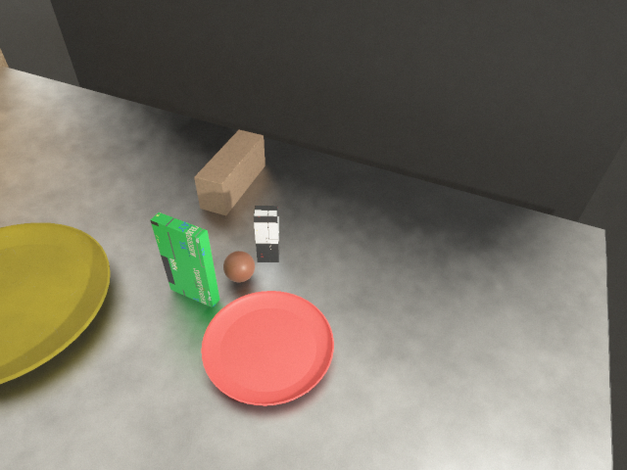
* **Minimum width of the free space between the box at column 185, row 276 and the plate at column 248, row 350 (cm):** 1.5
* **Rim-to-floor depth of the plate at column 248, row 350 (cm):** 0.9
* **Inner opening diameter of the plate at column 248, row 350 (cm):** 13.3
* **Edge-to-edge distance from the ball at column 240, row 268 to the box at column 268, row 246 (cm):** 1.1
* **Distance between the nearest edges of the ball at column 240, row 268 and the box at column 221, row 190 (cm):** 9.4
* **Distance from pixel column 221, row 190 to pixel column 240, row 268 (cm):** 12.9
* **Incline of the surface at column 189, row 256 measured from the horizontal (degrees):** 90
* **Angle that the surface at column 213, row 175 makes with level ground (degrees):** 1
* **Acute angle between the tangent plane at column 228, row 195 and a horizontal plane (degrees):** 90
